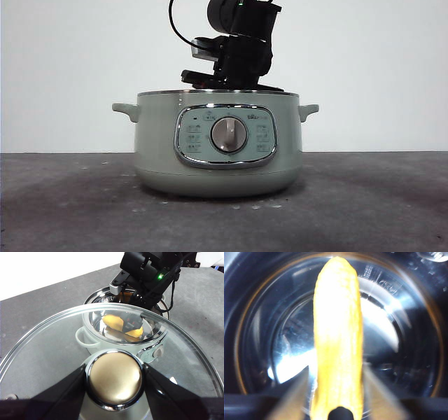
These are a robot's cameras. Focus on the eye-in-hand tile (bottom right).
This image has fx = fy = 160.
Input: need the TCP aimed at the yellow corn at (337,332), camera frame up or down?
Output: up
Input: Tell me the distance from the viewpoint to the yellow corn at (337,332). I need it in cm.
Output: 10.5
